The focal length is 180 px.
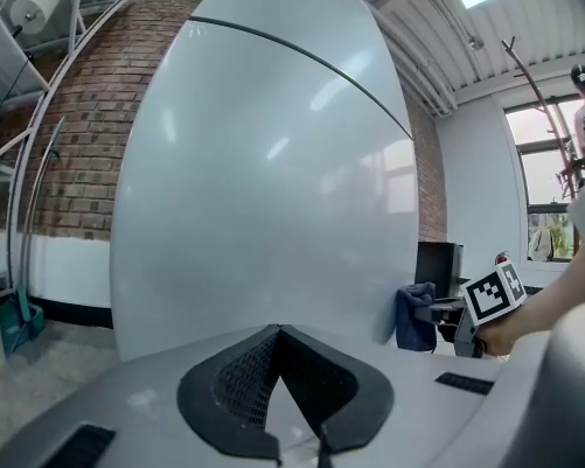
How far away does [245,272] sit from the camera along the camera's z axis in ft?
0.54

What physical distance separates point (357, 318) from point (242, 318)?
18.4cm

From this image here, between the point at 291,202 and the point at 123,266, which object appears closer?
the point at 123,266

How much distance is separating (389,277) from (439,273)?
4.093 feet

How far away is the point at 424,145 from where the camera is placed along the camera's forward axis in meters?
1.88

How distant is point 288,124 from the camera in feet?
0.61

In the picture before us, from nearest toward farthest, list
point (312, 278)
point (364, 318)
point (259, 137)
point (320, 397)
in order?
point (320, 397)
point (259, 137)
point (312, 278)
point (364, 318)

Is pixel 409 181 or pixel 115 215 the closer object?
pixel 115 215

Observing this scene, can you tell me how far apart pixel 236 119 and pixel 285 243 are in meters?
0.14

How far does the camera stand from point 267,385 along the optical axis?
0.09 m

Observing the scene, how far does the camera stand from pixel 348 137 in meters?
0.24

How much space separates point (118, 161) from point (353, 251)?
90.3 centimetres

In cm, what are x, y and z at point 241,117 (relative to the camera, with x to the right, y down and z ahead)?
(-5.1, -12.1, 15.9)

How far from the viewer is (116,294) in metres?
0.10

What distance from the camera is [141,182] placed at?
0.12m

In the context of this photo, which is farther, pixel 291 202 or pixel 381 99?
pixel 381 99

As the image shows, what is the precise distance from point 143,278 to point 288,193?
0.534ft

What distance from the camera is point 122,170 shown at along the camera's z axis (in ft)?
0.35

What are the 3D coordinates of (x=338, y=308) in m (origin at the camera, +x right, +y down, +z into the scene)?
(0.064, 0.102, 0.229)

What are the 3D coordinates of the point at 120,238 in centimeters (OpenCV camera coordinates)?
(-13.8, 0.3, 10.6)

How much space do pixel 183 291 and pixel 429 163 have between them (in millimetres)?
2734

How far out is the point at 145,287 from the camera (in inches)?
4.59

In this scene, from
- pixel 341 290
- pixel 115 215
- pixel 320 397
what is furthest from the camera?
pixel 341 290
